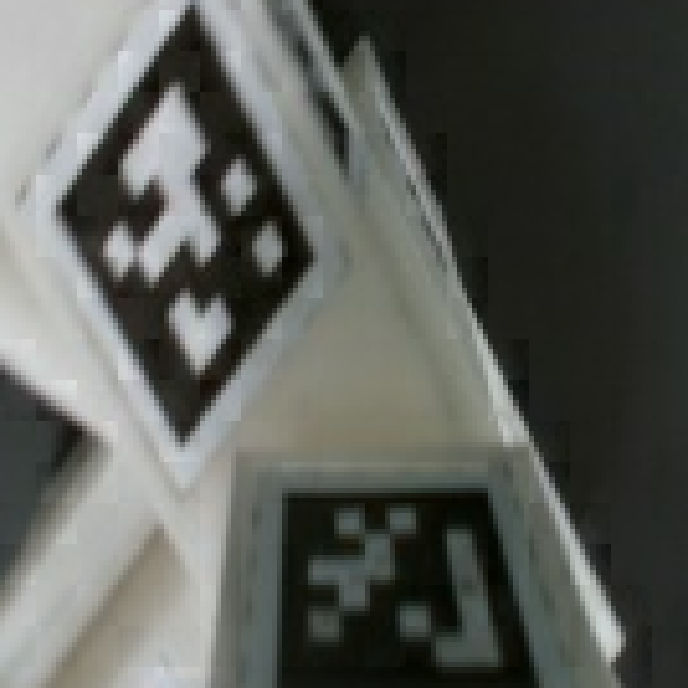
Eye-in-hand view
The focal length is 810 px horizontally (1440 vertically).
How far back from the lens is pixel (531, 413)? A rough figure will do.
About 203 millimeters.
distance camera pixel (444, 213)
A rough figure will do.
About 193 millimeters.
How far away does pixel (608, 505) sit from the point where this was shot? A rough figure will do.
About 209 millimeters.
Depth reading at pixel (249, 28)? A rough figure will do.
About 103 millimeters.
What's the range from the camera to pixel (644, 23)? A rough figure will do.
About 184 millimeters.
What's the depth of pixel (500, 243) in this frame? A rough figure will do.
About 194 millimeters.
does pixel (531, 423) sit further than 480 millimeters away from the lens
No.
